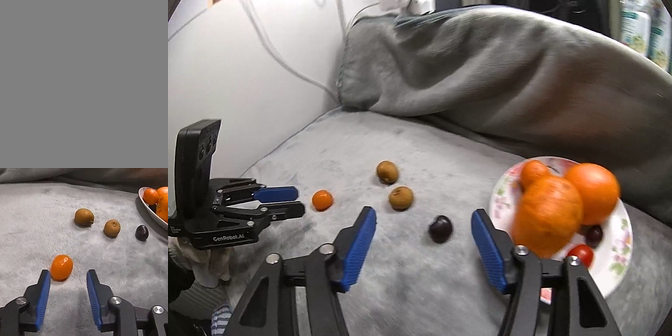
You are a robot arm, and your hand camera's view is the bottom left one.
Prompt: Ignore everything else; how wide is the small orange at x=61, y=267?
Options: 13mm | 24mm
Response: 24mm

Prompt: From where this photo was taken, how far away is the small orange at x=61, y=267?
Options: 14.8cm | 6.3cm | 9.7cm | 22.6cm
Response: 14.8cm

